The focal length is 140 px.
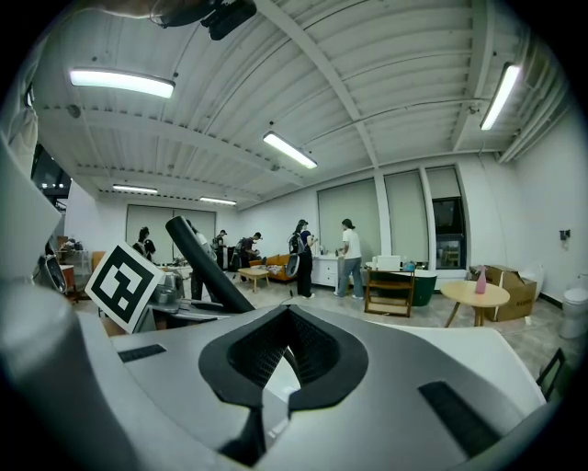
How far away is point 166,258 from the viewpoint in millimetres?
3784

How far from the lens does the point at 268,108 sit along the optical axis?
1.380 meters

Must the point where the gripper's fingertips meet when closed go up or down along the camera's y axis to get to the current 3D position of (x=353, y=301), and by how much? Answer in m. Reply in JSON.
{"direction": "down", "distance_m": 1.081}

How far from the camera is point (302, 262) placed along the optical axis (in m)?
2.624

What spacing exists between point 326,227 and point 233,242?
3760 millimetres

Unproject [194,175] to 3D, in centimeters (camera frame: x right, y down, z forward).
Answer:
(-236.2, -150.1, 279.9)

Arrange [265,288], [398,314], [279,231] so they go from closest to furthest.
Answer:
[398,314] → [265,288] → [279,231]

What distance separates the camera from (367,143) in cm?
187.4

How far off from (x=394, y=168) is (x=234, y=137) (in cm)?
317.4

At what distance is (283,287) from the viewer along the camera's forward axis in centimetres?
318.4

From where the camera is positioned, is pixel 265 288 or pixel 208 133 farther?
pixel 265 288

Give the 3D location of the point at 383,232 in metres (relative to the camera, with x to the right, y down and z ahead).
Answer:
(1.900, -0.107, 2.600)

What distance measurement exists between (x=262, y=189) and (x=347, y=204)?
255.5cm

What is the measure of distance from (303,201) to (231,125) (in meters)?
2.625

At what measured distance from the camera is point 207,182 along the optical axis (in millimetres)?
3293

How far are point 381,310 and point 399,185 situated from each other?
251.7 centimetres

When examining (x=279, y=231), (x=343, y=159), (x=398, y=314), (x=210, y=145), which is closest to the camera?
(x=398, y=314)

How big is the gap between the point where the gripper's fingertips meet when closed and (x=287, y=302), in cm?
254.9

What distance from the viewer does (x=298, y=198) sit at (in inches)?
156.06

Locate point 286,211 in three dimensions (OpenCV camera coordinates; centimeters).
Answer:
(-18.6, -80.4, 421.3)

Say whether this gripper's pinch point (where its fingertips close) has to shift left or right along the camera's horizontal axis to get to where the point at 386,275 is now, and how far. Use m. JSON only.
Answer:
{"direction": "right", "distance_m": 1.505}

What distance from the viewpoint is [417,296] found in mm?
1648

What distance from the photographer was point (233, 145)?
6.645 ft

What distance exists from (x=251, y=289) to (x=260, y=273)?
1.576ft

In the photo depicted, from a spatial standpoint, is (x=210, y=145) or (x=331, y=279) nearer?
(x=210, y=145)

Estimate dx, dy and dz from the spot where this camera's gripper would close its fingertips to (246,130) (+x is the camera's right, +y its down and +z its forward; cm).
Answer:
(-67.6, -166.1, 162.8)
